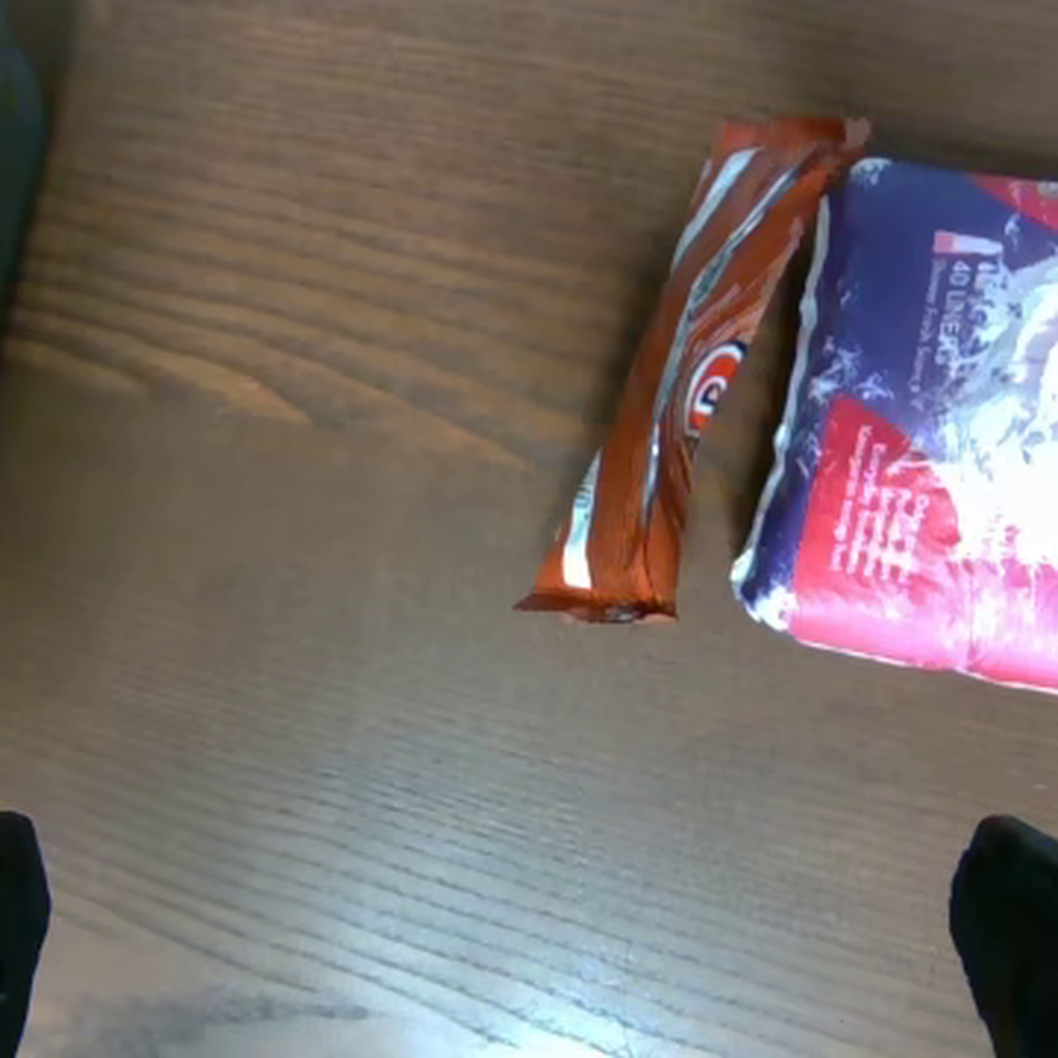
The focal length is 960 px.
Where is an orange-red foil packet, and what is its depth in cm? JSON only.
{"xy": [609, 574], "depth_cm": 26.8}
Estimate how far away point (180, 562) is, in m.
0.33
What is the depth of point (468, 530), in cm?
31.9
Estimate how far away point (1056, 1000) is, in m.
0.08
